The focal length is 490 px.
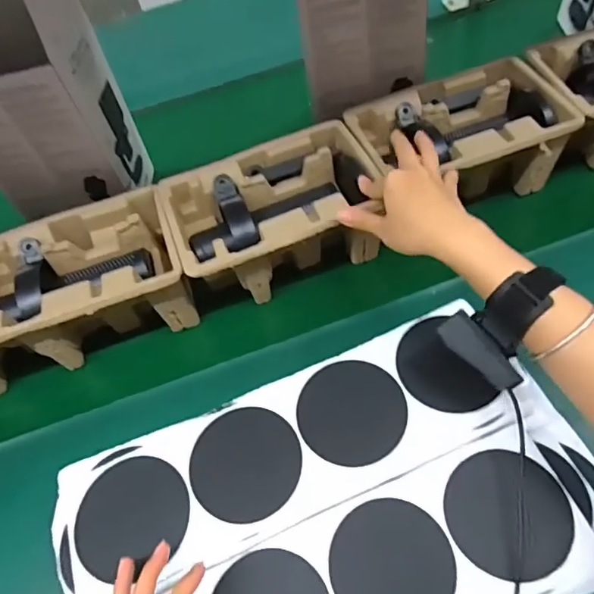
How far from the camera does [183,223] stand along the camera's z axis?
57.2cm

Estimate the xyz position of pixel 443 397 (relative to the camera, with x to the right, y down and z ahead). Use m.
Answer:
(0.129, 0.088, 0.434)

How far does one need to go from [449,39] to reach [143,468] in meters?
0.882

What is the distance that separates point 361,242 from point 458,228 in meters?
0.171

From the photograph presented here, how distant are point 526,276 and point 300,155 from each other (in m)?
0.310

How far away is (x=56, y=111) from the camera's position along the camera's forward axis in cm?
51.6

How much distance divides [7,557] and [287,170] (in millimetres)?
485

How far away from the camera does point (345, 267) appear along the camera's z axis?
594 mm

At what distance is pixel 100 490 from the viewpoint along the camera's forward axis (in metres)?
0.418

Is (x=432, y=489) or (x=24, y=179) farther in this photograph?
(x=24, y=179)

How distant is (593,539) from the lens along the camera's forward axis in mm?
375

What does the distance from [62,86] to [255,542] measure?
1.565 ft

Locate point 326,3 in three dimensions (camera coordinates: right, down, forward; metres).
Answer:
(0.033, -0.321, 0.540)

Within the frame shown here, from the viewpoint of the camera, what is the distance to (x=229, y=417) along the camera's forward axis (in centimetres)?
44.3

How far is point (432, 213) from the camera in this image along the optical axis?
16.28 inches

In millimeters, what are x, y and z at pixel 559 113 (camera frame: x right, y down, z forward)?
(290, -203, 547)

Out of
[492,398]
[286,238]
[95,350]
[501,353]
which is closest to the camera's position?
[501,353]

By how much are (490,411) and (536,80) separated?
1.290 feet

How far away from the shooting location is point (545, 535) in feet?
1.242

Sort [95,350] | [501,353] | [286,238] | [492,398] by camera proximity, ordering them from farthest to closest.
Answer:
[95,350] > [286,238] > [492,398] > [501,353]

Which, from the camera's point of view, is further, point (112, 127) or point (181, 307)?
point (112, 127)

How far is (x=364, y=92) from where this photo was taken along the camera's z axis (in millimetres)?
632

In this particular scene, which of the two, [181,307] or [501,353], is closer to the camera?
[501,353]
